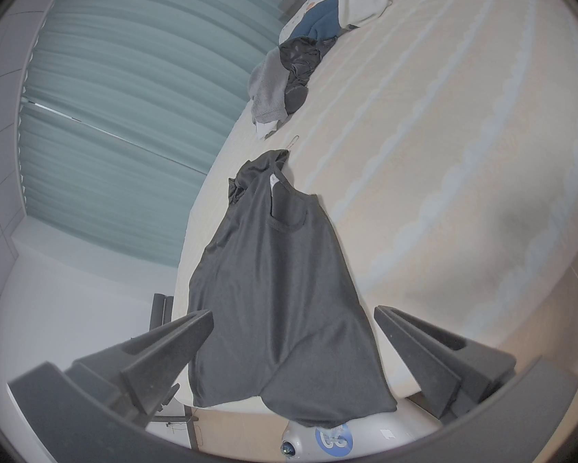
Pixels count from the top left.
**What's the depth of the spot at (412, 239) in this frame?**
118 mm.

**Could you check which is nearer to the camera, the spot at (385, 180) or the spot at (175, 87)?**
The spot at (385, 180).

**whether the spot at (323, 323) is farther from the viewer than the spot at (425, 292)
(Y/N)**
Y.

